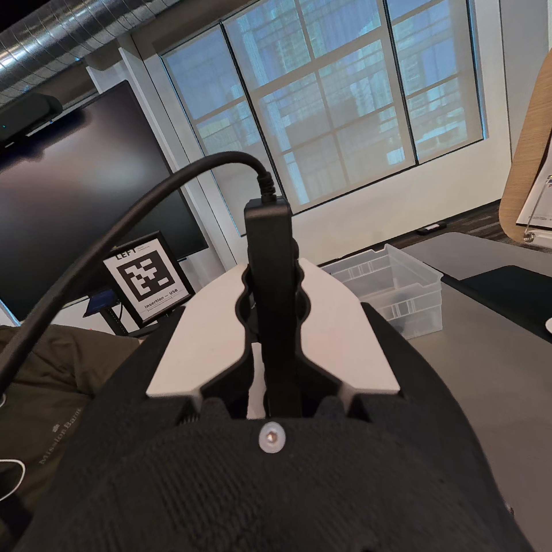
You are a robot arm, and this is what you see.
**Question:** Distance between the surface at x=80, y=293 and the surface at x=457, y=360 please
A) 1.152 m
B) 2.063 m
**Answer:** B)

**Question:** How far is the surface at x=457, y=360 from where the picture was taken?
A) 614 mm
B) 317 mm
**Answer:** B)

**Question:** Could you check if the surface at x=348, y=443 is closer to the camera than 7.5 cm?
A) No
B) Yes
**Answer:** B)

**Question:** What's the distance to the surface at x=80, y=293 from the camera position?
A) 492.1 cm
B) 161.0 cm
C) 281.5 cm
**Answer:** B)

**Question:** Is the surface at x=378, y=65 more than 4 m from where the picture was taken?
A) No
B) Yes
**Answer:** A)

